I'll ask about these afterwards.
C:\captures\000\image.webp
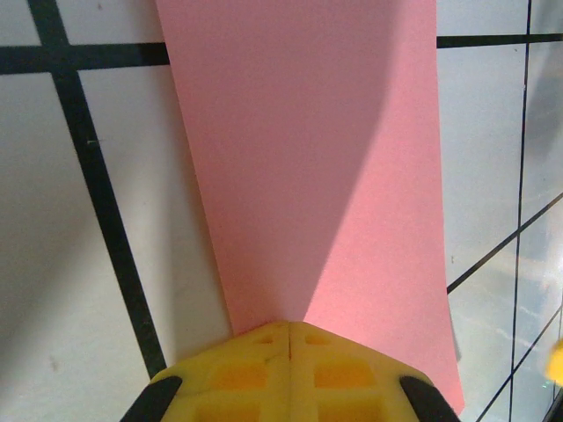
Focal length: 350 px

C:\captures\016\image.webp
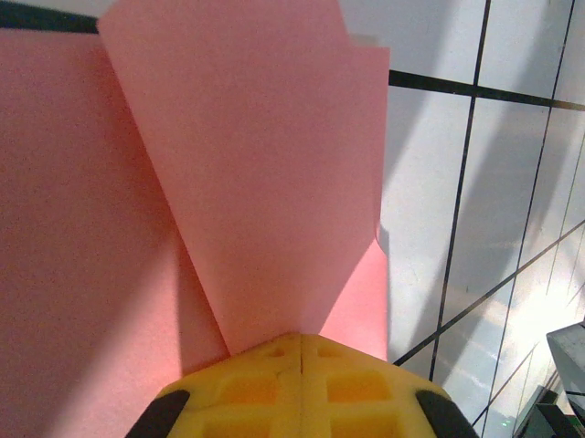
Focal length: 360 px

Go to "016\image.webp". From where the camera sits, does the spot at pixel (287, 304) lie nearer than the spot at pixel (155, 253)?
Nope

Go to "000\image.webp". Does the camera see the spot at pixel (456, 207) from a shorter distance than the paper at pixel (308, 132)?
Nope

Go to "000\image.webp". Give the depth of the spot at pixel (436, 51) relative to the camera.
Approx. 12.1 cm

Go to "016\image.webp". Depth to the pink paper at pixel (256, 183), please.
Approx. 7.4 cm

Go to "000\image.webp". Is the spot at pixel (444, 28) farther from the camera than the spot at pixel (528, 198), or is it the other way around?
The spot at pixel (528, 198)

